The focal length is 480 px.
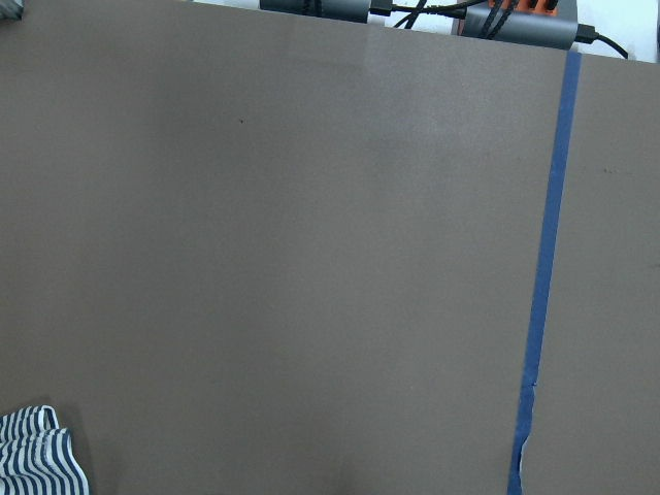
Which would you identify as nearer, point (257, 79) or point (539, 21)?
point (257, 79)

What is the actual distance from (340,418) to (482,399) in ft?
0.309

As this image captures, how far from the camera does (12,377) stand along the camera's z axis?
0.314 m

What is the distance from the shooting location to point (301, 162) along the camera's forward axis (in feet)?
1.064

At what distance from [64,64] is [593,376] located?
417 mm

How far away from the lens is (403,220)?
322mm

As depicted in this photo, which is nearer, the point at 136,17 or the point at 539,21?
the point at 136,17

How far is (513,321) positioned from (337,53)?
21.8cm

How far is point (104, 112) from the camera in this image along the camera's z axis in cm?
32.6

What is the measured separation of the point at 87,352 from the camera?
1.035ft

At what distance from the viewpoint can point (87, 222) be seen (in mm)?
321

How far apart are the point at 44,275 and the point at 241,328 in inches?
5.38

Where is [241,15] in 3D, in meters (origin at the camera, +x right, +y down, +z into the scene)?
(-0.062, -0.159, 0.330)

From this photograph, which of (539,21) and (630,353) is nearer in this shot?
(630,353)

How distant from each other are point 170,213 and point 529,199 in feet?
0.798

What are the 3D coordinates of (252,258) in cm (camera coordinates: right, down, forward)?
(-5.3, 0.8, 32.0)

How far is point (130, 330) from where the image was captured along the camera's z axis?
1.039 feet

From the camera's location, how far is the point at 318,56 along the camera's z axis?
0.329 metres

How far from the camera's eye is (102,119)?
32.5 centimetres

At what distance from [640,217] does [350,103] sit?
0.697 feet

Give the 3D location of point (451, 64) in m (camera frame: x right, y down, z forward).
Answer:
(0.083, -0.125, 0.329)
